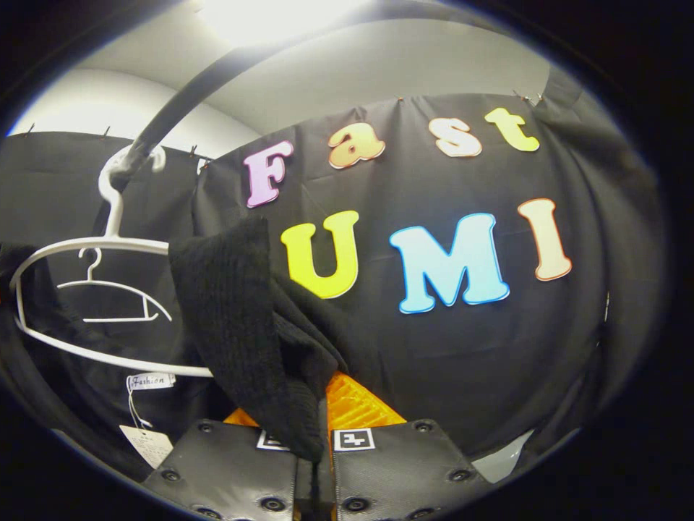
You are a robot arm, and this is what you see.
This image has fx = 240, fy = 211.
(1) How far does pixel 458,325 lie from the point of view of this shot in metres? A rough figure will do. Leave out the unit.
Solution: 0.59
(2) Which of pixel 166,183 and pixel 481,379 is the camera farther from?
Solution: pixel 166,183
(3) Say how far pixel 144,146 is from pixel 415,122. Report lengths in metres. A rough figure will do. Leave out the unit.
Solution: 0.94
